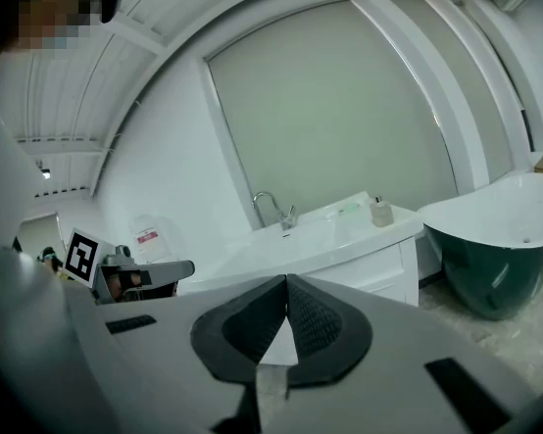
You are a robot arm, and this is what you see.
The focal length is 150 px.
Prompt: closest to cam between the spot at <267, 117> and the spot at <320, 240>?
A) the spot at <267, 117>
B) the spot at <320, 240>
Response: B

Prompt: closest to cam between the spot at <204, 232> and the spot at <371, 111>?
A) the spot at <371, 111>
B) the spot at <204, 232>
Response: A

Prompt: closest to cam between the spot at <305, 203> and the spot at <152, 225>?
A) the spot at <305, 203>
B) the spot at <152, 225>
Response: A

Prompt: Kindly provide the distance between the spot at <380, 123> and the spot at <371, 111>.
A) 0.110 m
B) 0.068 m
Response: A

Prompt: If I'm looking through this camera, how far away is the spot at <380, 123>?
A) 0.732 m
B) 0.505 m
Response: A

